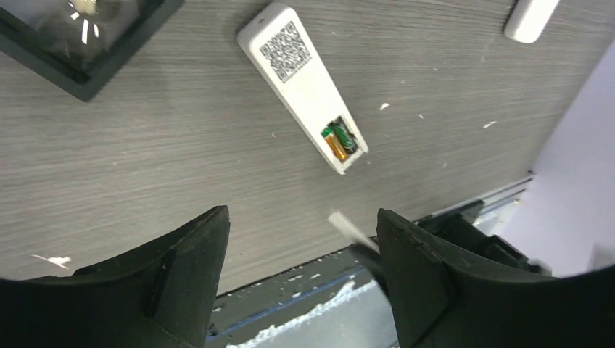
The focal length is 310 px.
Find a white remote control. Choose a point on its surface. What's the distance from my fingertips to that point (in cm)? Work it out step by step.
Where the fingertips would meet: pixel (300, 213), depth ≈ 14.9 cm
White remote control: pixel (274, 41), depth ≈ 18.1 cm
Forward = object depth - fingertip depth = 18.1 - 14.9 = 3.2 cm
Right of the fingertips ≈ -1.6 cm
Down from the fingertips ≈ -9.6 cm
Straight-line distance = sqrt(forward^2 + right^2 + down^2) = sqrt(3.2^2 + (-1.6)^2 + (-9.6)^2) = 10.2 cm
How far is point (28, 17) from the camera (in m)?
0.133
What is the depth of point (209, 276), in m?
0.118
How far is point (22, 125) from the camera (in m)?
0.155
